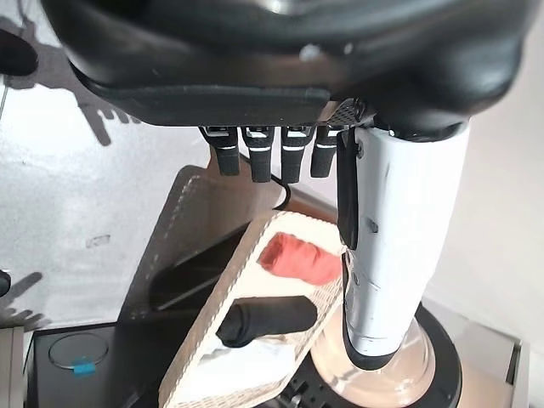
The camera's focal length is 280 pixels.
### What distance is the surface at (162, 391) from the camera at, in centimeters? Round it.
Looks like 40 cm.

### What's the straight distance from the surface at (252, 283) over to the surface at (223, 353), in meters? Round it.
About 0.13 m, straight-line.

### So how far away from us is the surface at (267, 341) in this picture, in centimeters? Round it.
Looks like 52 cm.

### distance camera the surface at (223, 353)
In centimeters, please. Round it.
The camera is 44 cm from the surface at (223, 353).

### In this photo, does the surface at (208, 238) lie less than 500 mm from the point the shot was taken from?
nope

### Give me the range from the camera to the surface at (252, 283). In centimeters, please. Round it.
It's roughly 43 cm from the lens.

